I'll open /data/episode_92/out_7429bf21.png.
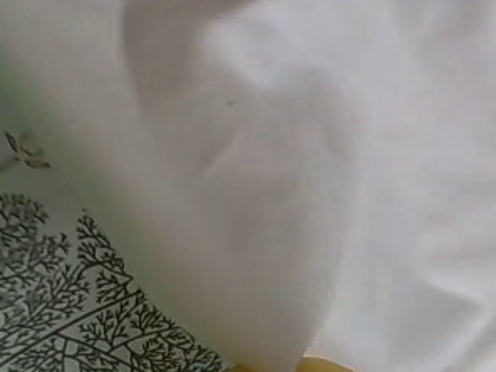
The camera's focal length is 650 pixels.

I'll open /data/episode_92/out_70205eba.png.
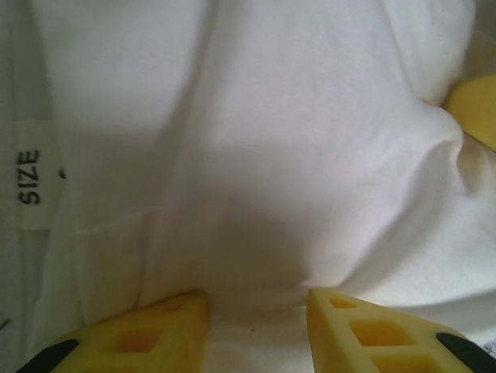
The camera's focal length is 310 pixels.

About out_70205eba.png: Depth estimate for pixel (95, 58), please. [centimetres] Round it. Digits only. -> 7
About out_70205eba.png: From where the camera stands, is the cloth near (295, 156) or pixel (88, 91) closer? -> pixel (88, 91)
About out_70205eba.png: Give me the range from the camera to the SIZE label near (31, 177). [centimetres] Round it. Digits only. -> 7
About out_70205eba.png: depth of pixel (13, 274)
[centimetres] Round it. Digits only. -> 7
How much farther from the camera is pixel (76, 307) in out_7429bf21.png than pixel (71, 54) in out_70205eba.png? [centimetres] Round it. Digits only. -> 8
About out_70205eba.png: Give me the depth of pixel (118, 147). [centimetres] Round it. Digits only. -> 8
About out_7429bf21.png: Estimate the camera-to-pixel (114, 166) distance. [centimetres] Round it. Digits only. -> 14
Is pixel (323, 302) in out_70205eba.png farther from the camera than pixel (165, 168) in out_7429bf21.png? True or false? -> False
